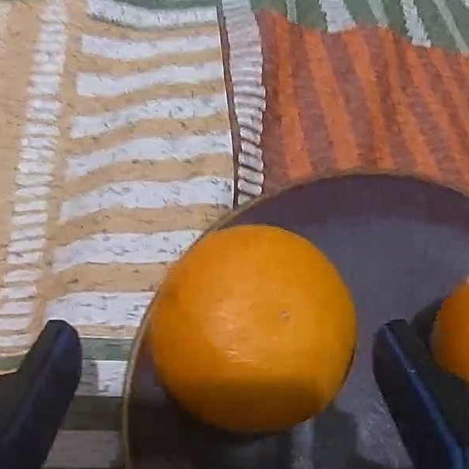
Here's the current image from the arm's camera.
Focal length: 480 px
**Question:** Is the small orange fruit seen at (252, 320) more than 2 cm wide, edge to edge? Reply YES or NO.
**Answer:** YES

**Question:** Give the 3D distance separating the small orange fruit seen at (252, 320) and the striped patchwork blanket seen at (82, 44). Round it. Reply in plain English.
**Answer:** Straight-line distance, the small orange fruit seen at (252, 320) to the striped patchwork blanket seen at (82, 44): 18 cm.

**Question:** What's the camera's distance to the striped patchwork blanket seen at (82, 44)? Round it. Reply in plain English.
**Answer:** The z-distance from the camera to the striped patchwork blanket seen at (82, 44) is 23 cm.

